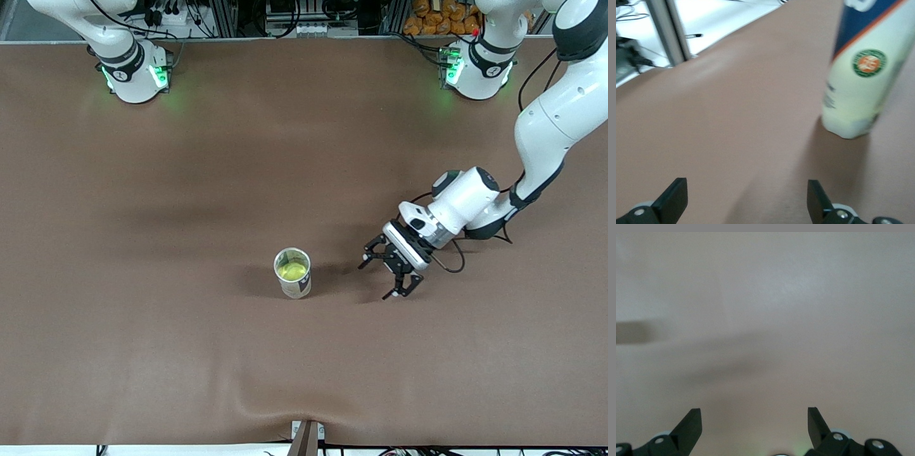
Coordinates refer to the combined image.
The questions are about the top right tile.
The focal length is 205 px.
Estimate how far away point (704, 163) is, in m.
0.259
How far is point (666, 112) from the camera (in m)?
0.332
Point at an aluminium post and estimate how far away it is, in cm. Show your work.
Pixel: (664, 22)
Opposite edges: (655, 26), (679, 17)
Size in the image = √((679 - 655)² + (26 - 17)²) = 26 px
Physical size ≈ 4.5 cm
Distance from the camera = focal length · physical size / size in the image = 205 · 4.5 / 26 = 35.5 cm
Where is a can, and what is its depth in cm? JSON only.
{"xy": [864, 75], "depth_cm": 19.9}
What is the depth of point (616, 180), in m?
0.248
